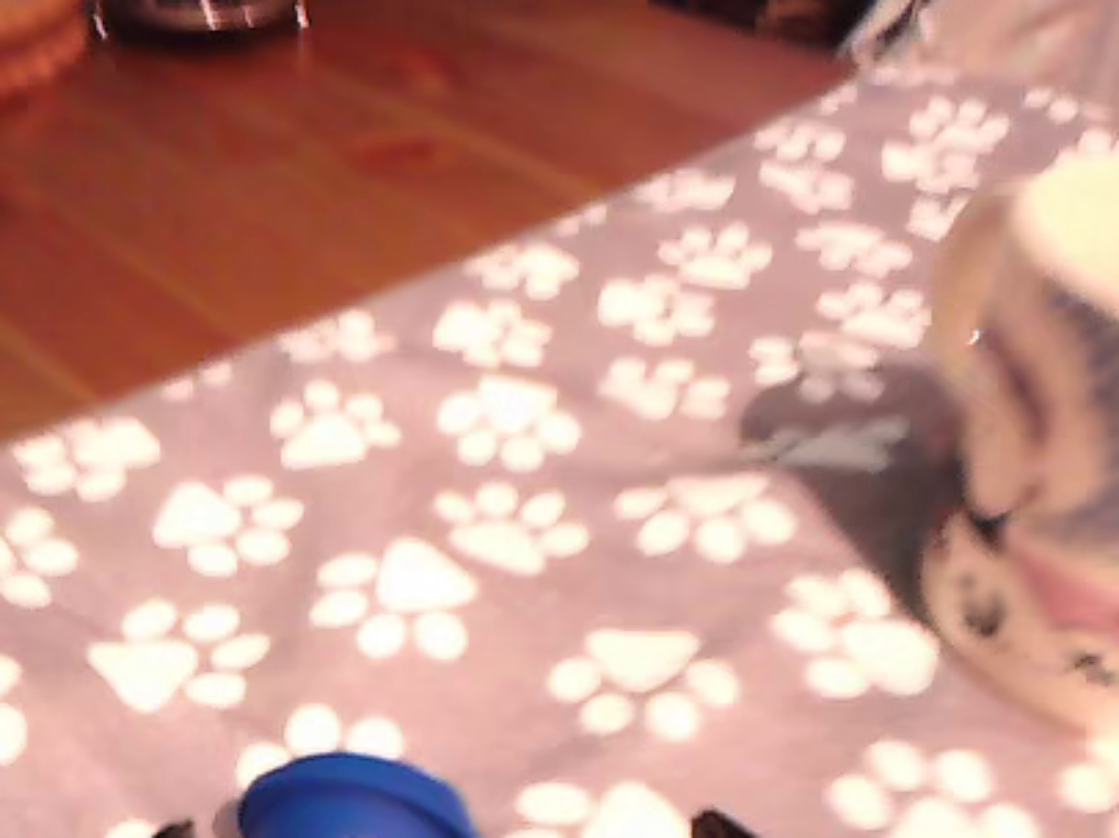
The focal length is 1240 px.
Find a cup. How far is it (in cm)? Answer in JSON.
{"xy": [1117, 447], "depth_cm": 19.2}
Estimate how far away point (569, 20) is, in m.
0.54
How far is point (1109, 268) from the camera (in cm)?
23.4
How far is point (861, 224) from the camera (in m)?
0.38
